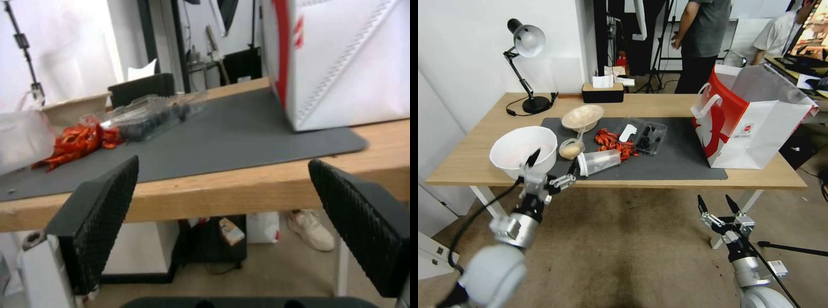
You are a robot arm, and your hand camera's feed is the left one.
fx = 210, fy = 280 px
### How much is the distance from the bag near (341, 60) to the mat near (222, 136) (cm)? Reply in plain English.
The segment joining the bag near (341, 60) and the mat near (222, 136) has a length of 14.7 centimetres.

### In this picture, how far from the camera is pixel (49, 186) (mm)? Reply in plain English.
Along the camera's viewing axis, pixel (49, 186) is 265 millimetres out.

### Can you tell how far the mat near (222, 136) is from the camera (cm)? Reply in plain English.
The mat near (222, 136) sits 28.2 centimetres from the camera.

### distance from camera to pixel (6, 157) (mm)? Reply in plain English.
Pixel (6, 157) is at a depth of 294 millimetres.

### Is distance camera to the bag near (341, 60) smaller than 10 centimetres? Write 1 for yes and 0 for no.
0

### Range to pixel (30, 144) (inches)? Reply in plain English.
The z-distance from the camera to pixel (30, 144) is 11.7 inches.

